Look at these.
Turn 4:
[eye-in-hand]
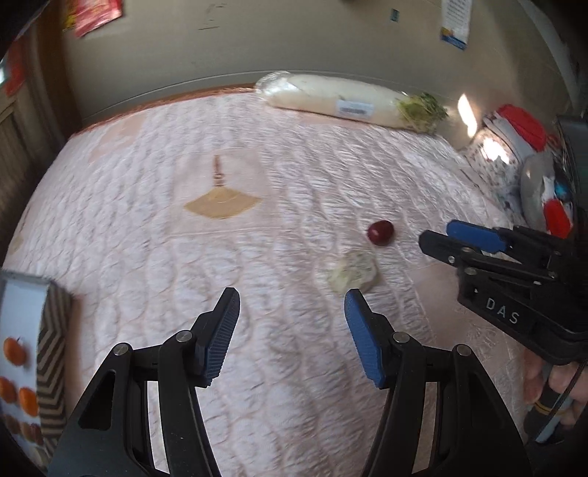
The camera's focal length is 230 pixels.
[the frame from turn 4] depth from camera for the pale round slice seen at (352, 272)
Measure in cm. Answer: The camera is 17.6 cm from the pale round slice seen at (352, 272).
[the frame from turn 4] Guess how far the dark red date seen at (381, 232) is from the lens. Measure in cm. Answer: Around 18.4 cm.
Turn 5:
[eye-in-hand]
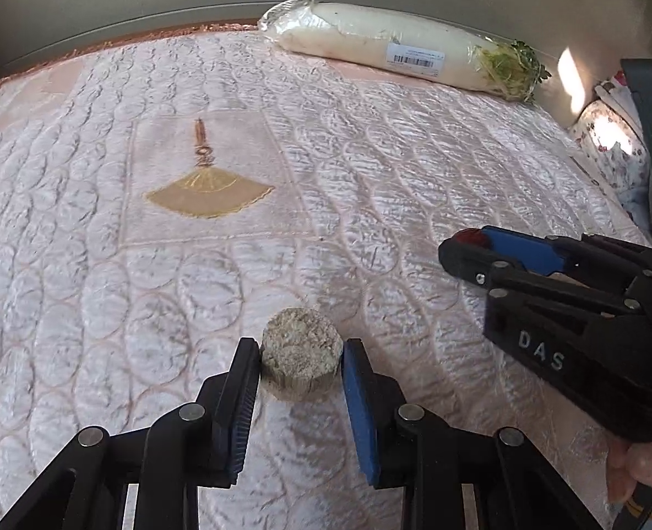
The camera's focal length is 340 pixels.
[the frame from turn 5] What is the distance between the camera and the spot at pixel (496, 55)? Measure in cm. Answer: Roughly 27.8 cm from the viewpoint.
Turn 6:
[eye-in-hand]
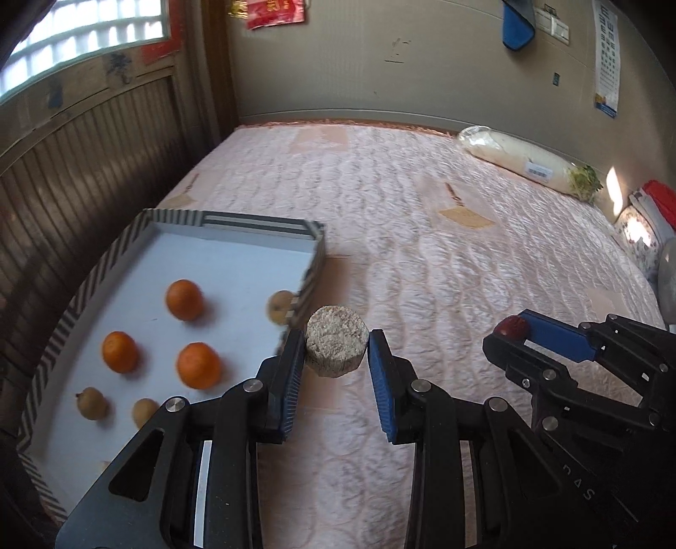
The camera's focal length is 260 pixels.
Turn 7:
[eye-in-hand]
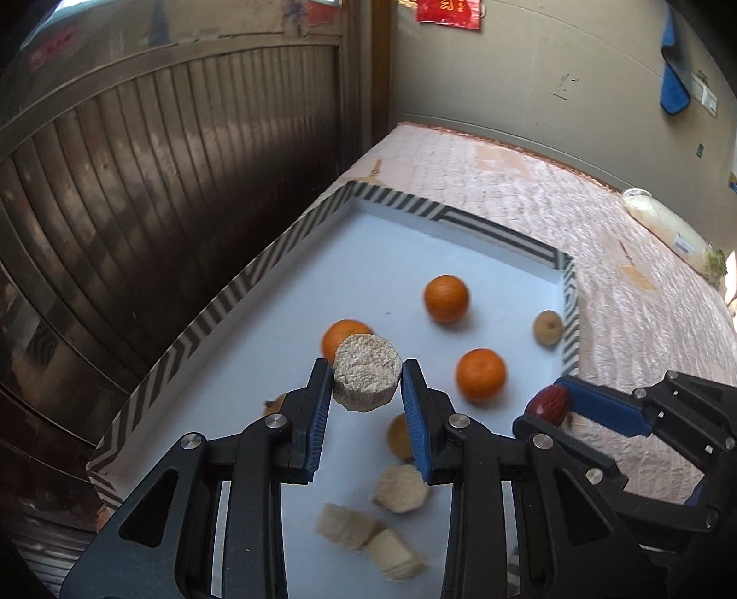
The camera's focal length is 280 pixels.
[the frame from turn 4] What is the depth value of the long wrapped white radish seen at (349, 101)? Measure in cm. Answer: Estimated at 29.0 cm.
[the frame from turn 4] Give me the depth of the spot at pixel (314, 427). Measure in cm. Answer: That's 10.9 cm.
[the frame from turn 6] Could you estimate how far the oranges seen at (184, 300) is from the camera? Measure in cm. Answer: Looks like 16.9 cm.
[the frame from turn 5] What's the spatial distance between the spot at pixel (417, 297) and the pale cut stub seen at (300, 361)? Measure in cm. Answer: 7.9 cm
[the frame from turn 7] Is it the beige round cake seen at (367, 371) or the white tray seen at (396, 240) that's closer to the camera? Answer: The beige round cake.
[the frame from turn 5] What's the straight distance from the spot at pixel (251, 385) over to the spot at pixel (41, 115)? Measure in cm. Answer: Around 33.6 cm.
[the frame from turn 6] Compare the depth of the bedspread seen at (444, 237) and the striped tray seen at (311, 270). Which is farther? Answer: That would be the bedspread.
